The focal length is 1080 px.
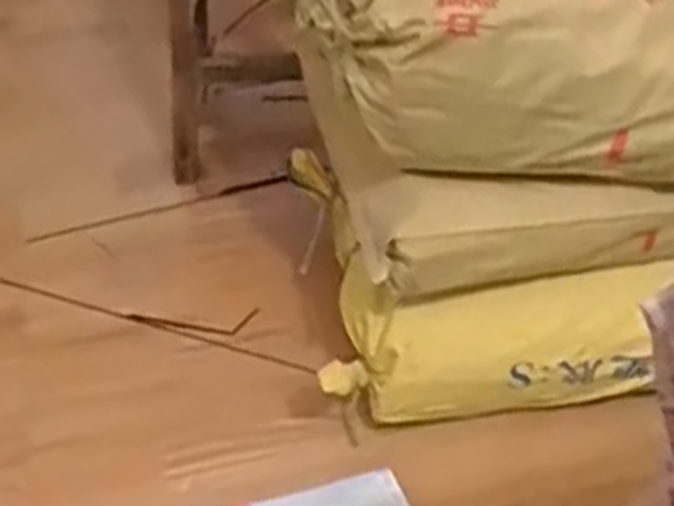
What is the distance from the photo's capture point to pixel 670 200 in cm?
123.3

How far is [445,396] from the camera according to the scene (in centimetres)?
134.5

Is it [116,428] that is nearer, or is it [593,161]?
[593,161]

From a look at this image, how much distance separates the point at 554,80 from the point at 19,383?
0.86m

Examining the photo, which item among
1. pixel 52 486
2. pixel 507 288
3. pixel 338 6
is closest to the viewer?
pixel 338 6

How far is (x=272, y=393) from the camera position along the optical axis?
147.0 centimetres

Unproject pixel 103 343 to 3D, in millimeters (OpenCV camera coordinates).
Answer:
(-341, 133, 1588)

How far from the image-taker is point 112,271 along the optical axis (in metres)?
1.71

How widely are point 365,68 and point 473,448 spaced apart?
50.5 centimetres

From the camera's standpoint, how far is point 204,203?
1.76 metres

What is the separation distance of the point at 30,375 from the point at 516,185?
0.75 m

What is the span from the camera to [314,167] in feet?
5.13

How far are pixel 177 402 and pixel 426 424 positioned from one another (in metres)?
0.35

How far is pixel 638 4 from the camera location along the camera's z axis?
1151 millimetres

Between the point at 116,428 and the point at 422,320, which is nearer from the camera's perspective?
the point at 422,320

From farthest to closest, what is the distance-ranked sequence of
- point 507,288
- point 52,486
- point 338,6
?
point 52,486 → point 507,288 → point 338,6

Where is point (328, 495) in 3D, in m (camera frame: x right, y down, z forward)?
(-0.010, 0.296, 1.299)

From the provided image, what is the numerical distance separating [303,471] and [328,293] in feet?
0.93

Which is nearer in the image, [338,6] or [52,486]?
[338,6]

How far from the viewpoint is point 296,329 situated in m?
1.53

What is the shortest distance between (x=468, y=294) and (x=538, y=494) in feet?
0.88

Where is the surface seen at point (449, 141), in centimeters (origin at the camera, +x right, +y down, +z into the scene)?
(12.0, -11.8, 116.5)

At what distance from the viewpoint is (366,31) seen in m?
1.13
